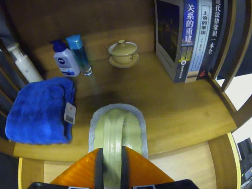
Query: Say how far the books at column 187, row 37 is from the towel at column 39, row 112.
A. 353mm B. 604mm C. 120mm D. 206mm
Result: A
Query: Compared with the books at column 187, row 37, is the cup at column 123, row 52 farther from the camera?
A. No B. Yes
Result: B
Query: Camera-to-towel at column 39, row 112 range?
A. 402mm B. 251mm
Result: B
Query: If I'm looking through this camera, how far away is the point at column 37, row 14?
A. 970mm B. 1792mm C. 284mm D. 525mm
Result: C
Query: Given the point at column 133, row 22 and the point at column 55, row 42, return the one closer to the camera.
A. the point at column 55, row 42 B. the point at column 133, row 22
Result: A
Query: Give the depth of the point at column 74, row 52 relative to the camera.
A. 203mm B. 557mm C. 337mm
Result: C
